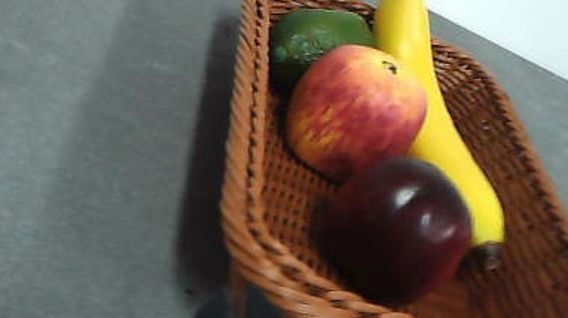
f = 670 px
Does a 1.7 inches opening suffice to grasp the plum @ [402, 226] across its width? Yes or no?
No.

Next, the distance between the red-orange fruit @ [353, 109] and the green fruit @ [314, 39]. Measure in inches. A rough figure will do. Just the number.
3

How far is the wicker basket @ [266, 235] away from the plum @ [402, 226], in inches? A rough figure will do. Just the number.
3

